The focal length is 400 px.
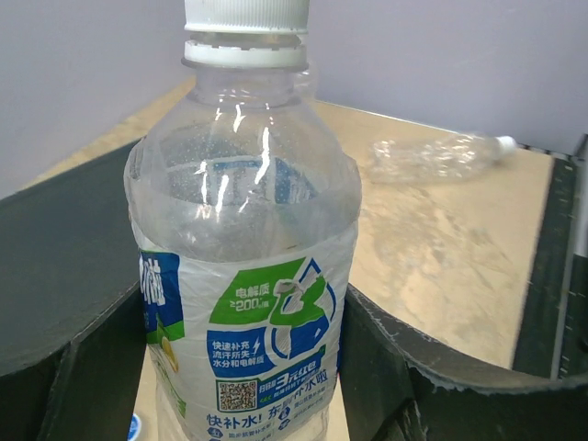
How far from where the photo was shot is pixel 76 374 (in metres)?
0.08

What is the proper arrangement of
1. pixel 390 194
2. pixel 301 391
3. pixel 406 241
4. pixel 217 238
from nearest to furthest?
pixel 217 238, pixel 301 391, pixel 406 241, pixel 390 194

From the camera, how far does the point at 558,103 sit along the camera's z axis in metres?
0.64

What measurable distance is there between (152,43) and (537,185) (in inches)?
27.49

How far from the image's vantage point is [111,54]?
674 millimetres

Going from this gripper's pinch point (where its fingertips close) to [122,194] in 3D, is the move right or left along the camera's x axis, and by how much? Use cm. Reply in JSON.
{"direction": "left", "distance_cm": 21.2}

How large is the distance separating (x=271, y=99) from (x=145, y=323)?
3.16 inches

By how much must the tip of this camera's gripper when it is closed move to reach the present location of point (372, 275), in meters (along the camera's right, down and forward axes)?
(0.110, 0.039, 0.324)

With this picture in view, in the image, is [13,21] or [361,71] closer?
[13,21]

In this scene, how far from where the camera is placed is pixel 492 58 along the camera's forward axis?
0.64 meters

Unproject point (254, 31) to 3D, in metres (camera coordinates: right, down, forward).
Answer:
(-0.009, -0.042, 0.087)

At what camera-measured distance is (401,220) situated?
53.3cm

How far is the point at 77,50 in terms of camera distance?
2.016 feet

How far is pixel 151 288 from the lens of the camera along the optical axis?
10.4 centimetres

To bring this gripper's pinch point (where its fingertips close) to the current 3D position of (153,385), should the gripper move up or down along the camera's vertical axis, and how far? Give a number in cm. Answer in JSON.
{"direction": "down", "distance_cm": 13.7}

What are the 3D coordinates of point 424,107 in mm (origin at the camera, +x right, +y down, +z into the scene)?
(234, -204, 740)

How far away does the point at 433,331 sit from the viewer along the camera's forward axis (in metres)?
0.42

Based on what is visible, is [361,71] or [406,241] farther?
[361,71]

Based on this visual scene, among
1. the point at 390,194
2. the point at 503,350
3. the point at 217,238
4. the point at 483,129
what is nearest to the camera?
the point at 217,238

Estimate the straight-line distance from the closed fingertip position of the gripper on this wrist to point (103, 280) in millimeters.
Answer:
329

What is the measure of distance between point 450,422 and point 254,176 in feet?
0.20

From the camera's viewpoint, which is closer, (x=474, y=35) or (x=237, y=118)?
(x=237, y=118)

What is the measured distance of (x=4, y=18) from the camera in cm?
50.8

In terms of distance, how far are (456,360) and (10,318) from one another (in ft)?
1.46

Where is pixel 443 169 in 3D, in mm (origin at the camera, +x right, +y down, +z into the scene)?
(212, -73, 585)

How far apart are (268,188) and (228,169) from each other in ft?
0.04

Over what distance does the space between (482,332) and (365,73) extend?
51.1 cm
